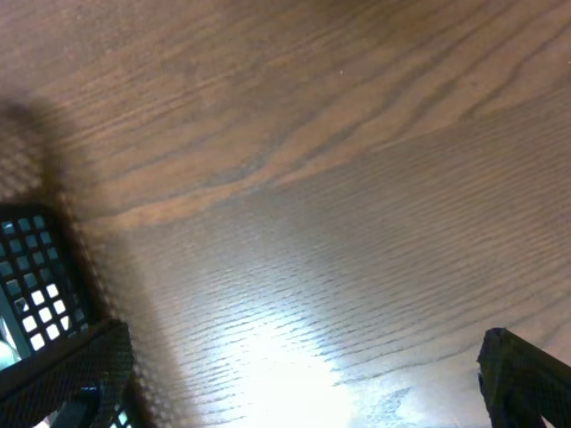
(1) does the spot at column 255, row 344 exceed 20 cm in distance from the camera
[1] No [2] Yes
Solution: 2
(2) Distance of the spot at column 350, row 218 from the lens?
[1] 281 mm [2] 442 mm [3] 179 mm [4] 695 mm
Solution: 1
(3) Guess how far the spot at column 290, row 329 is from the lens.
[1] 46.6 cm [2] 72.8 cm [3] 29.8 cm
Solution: 3
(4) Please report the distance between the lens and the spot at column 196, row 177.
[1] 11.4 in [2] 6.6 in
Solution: 1
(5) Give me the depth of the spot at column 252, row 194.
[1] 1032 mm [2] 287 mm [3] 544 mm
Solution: 2
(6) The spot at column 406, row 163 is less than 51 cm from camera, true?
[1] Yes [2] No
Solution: 1
